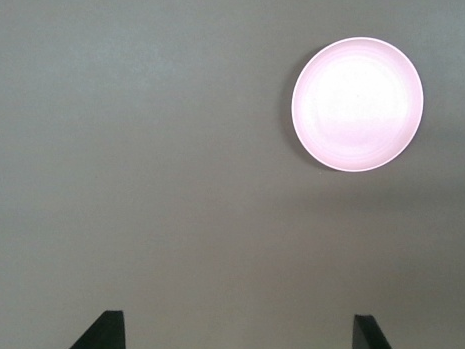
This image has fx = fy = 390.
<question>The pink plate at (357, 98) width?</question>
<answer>20 cm</answer>
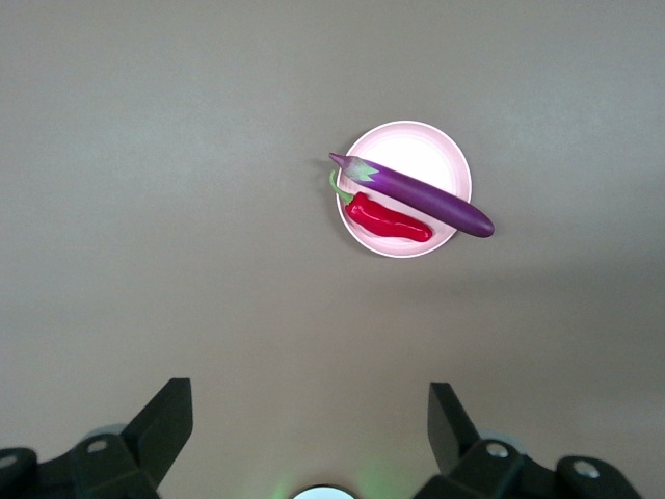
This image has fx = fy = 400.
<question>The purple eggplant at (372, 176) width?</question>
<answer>4 cm</answer>
